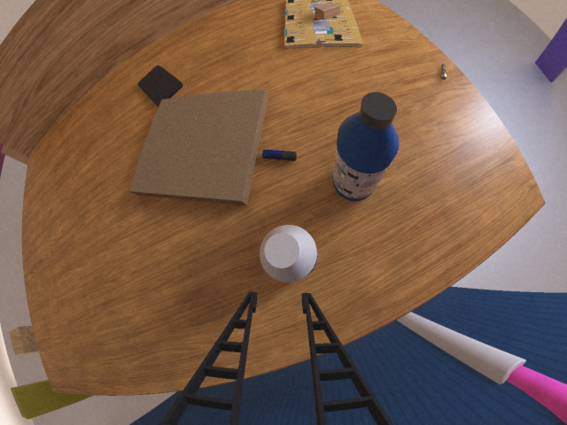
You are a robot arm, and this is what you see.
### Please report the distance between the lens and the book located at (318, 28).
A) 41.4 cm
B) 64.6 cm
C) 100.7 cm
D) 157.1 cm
A

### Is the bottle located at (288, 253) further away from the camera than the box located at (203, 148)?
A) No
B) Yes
A

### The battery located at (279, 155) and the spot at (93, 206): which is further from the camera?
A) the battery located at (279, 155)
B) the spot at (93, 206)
B

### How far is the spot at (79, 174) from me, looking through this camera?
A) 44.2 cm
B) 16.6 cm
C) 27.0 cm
A

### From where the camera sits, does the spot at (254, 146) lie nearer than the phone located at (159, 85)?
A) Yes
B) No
A

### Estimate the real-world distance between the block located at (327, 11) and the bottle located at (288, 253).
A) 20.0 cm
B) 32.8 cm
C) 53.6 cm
C

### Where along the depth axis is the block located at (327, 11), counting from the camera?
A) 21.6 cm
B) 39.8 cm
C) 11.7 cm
B

